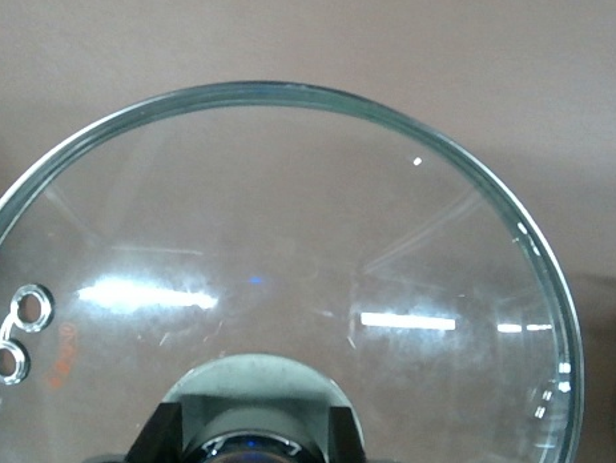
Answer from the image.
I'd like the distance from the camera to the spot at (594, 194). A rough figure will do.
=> 46 cm
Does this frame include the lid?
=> yes
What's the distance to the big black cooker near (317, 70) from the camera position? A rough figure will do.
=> This image doesn't seem to have a big black cooker in it.
